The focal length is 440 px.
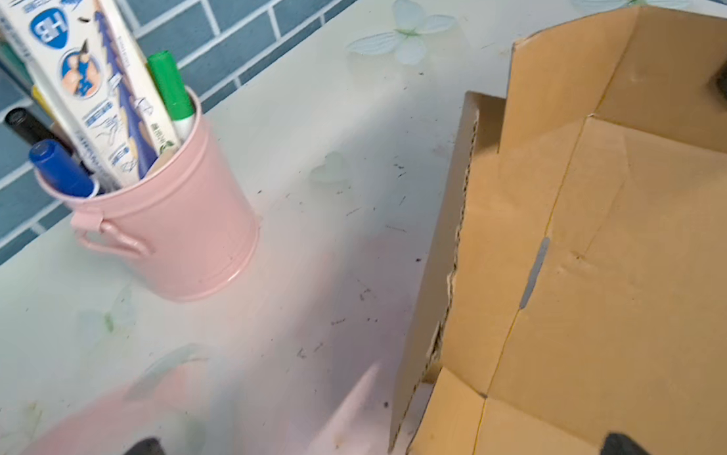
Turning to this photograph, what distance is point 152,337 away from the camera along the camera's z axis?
32.7 cm

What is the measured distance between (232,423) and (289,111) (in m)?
0.264

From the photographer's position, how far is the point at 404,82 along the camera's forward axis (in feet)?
1.419

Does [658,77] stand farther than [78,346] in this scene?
No

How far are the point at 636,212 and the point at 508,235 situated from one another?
0.186ft

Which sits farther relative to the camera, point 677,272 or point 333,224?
point 333,224

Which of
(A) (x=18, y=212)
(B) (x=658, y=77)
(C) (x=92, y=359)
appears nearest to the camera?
(B) (x=658, y=77)

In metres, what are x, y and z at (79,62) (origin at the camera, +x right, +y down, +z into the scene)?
(-0.146, -0.080, 0.227)

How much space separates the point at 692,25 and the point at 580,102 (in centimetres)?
4.4

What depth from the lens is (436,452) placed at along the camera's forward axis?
235 millimetres

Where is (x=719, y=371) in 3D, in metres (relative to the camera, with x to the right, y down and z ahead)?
(0.165, 0.061, 0.203)

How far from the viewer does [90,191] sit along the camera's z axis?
0.263m

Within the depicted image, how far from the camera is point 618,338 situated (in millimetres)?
217

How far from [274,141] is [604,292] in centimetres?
30.3

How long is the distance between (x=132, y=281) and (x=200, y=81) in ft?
0.641

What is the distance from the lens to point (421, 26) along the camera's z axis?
18.81 inches

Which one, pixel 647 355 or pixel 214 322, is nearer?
pixel 647 355

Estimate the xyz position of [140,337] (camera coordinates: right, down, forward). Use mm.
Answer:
(-160, 72, 328)

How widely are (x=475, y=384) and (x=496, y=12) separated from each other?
38.4cm

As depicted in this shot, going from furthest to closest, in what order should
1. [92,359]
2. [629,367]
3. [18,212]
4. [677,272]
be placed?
[18,212] > [92,359] > [629,367] > [677,272]

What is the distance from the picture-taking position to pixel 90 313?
1.135ft

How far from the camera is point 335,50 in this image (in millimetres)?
475

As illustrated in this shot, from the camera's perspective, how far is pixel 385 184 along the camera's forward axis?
0.368 metres
